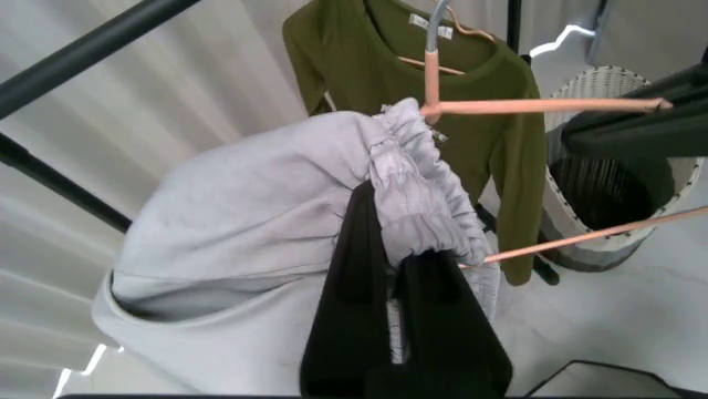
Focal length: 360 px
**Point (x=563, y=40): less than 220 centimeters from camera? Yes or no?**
Yes

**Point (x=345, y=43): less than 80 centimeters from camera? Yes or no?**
Yes

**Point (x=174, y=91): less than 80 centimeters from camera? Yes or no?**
No

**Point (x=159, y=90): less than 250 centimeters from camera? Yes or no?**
Yes

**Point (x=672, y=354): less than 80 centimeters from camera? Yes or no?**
No

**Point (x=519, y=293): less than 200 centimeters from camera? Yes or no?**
Yes

